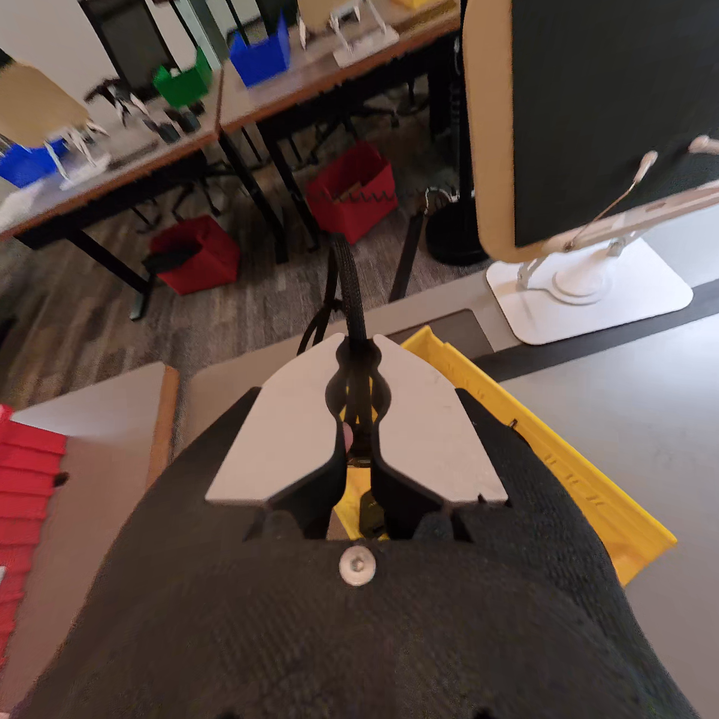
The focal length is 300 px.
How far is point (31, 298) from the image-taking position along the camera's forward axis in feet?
8.229

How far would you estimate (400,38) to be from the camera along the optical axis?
105.4 centimetres

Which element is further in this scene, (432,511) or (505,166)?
(505,166)

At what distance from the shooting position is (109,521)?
1.357 feet

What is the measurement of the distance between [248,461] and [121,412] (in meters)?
0.578

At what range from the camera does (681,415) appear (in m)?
0.346

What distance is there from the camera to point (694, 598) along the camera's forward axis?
27.8 cm

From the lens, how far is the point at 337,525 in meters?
0.391

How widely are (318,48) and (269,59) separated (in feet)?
0.691

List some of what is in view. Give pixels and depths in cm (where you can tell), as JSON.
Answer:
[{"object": "black braided HDMI cable", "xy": [348, 280]}, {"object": "yellow bin", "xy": [545, 447], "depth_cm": 30.1}]

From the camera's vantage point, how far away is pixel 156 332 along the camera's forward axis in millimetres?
1837

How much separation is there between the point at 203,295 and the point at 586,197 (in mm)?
2017

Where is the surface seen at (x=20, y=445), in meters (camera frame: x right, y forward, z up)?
(-0.500, 0.445, -0.126)

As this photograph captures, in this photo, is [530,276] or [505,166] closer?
[505,166]

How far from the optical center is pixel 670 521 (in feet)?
1.008

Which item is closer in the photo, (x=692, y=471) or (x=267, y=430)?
(x=267, y=430)

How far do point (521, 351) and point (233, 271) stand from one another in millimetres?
1814

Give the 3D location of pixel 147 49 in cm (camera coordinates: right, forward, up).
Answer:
(-131.5, 187.4, 192.7)
